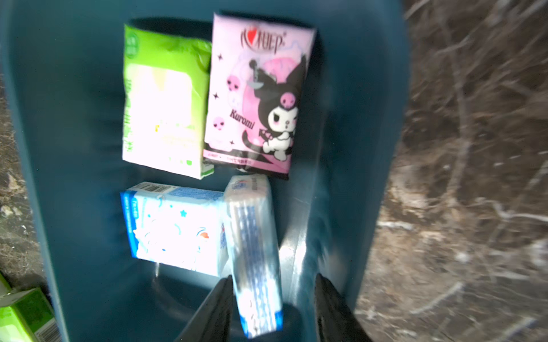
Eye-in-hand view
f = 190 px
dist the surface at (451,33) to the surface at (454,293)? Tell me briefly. 0.165 metres
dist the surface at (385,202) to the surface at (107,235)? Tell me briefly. 0.194 metres
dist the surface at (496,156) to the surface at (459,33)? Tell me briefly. 0.072 metres
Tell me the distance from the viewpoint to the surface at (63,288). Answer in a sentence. That's 0.113 metres.
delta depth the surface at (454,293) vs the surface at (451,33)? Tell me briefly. 0.035 metres farther.
